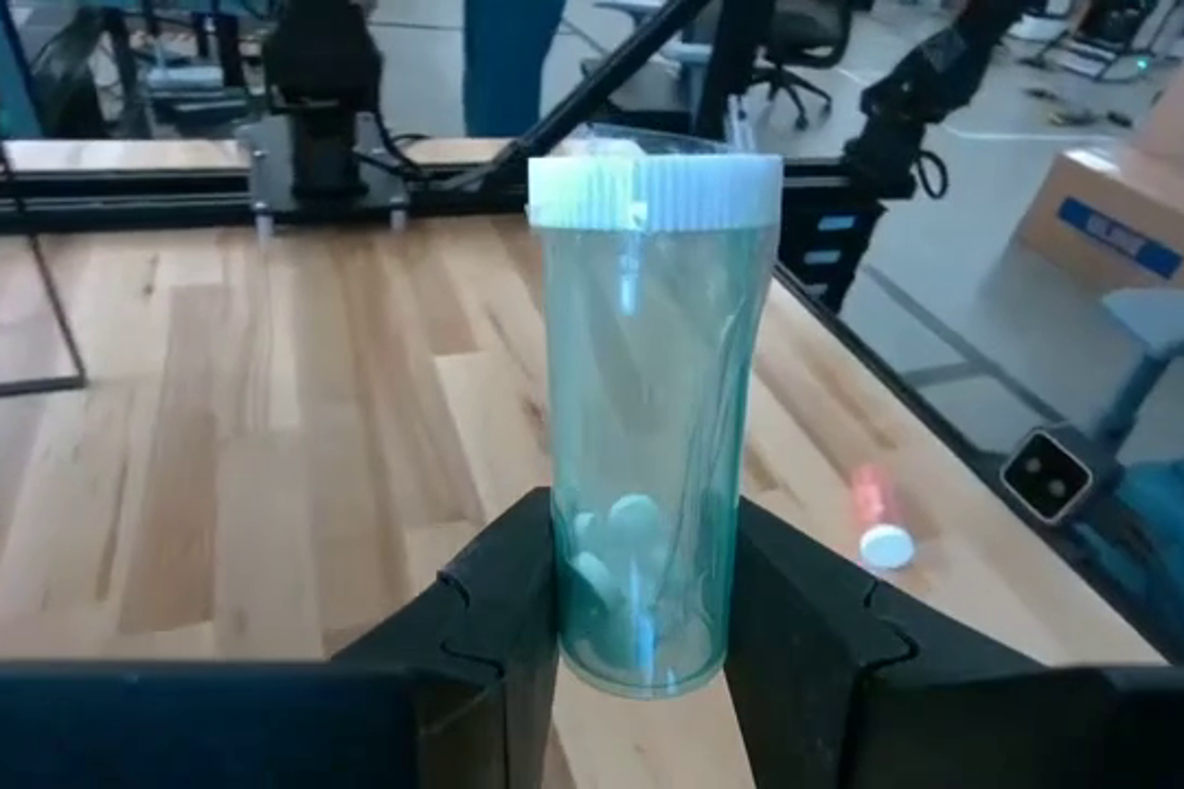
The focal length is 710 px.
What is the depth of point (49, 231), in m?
0.54
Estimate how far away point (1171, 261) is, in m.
2.60
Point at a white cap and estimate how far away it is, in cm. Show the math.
Pixel: (661, 193)
Endpoints: (529, 189), (779, 189)
Span in pixels = 779 - 529 = 250 px
True span ≈ 2.8 cm
Distance from the camera = focal length * true span / span in pixels = 710 * 2.8 / 250 = 8.0 cm
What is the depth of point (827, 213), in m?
0.79
